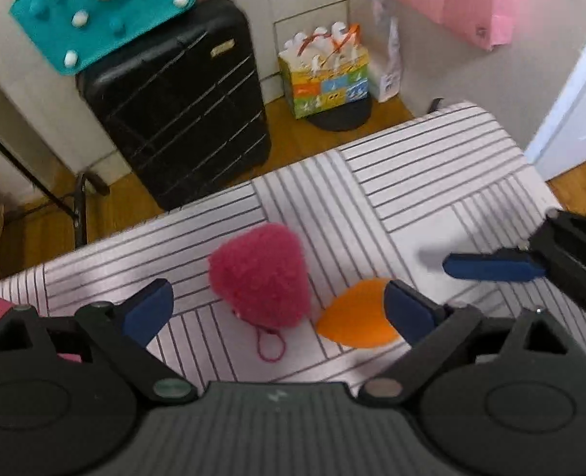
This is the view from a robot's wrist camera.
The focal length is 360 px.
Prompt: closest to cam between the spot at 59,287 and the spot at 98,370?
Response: The spot at 98,370.

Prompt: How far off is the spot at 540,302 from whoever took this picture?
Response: 21.5 centimeters.

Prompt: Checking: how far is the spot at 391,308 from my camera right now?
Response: 13.1 centimeters.

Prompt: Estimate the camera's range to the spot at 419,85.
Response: 99.5 centimeters.

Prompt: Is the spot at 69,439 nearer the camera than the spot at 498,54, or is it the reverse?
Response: The spot at 69,439.

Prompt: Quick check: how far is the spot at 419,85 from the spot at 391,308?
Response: 105.5 centimeters.

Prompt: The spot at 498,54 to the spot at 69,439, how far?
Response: 87.4 centimeters.

